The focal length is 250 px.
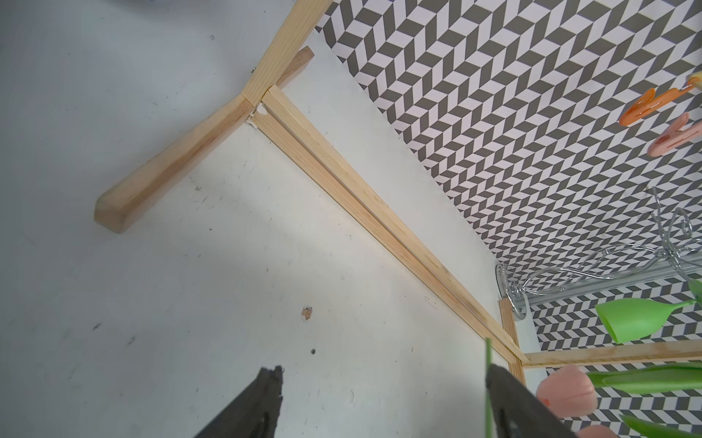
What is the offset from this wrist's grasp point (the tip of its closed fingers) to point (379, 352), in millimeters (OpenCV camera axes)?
(8, 64, 160)

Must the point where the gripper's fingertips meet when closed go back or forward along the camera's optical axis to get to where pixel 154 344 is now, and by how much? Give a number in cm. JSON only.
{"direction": "forward", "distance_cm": 3.8}

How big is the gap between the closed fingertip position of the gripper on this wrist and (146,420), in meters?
0.121

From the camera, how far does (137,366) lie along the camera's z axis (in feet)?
0.413

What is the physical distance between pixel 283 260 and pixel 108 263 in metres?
0.102

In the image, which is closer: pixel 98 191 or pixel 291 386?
pixel 98 191

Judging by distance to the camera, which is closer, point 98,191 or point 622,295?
point 98,191

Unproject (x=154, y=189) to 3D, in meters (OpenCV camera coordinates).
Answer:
(-0.125, -0.024, 0.141)

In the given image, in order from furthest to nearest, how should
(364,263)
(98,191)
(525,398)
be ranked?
1. (364,263)
2. (98,191)
3. (525,398)

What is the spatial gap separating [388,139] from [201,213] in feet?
1.165

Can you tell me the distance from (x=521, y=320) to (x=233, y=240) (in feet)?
2.317

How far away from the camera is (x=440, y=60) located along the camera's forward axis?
0.394 metres

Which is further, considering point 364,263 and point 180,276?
point 364,263

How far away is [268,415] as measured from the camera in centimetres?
8.2

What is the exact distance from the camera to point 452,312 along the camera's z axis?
40.5 cm

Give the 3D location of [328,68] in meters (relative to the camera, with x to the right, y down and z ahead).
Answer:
(-0.065, -0.242, 0.378)

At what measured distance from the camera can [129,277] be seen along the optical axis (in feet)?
0.444

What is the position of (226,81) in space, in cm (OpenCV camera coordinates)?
(-13.5, -13.5, 22.9)

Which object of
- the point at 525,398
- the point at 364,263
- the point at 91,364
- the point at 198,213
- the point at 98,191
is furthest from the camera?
the point at 364,263

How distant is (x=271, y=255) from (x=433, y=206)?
36.7 centimetres

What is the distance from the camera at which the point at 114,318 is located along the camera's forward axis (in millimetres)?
126

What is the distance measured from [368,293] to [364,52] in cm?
36.3

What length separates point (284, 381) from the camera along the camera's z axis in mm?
175

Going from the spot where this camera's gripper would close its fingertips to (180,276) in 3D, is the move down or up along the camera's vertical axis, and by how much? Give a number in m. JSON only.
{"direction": "up", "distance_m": 0.026}

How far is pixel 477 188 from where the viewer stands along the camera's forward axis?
56.0 cm

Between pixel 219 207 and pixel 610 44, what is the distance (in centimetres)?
54.5

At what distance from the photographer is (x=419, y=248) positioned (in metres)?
0.304
